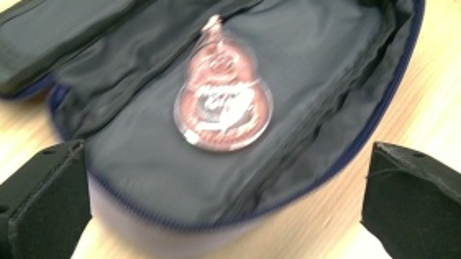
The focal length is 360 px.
### How far is the packet at pixel (222, 95) from where the picture was taken? Tell me briefly.
From where the picture was taken, the packet at pixel (222, 95) is about 20.9 cm away.

### Determine the physical width of the packet at pixel (222, 95). Tell me briefly.
Edge to edge, the packet at pixel (222, 95) spans 5.4 cm.

